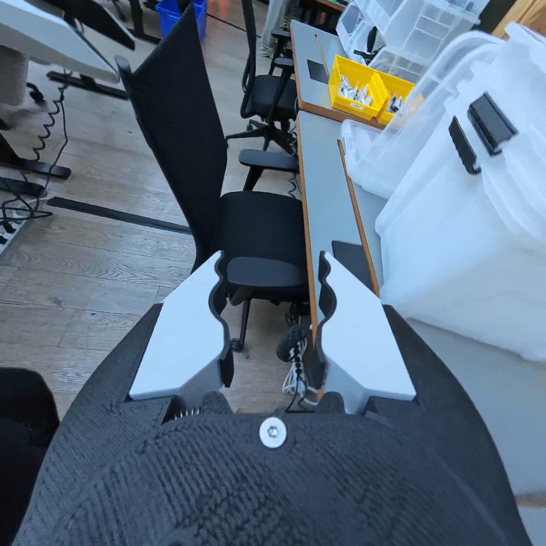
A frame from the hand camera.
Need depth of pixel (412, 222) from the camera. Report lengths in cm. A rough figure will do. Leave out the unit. 51
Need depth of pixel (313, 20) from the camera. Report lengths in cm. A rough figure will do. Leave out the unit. 260
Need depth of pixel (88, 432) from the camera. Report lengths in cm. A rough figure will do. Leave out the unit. 5
